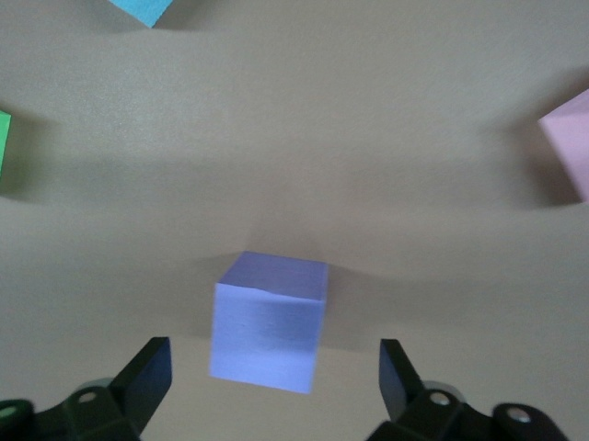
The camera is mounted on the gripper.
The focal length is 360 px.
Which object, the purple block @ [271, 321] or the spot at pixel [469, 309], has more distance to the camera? spot at pixel [469, 309]
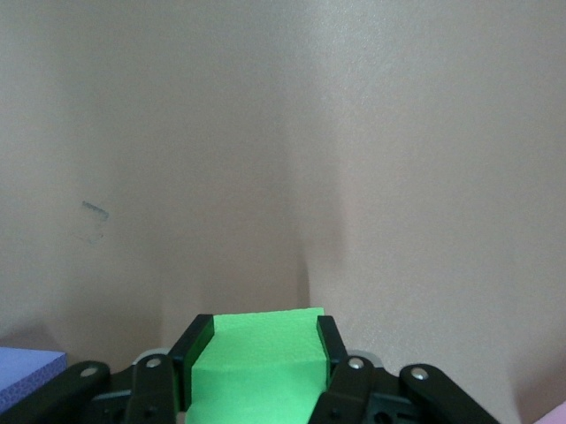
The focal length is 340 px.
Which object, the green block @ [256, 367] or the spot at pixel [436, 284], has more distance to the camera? spot at pixel [436, 284]
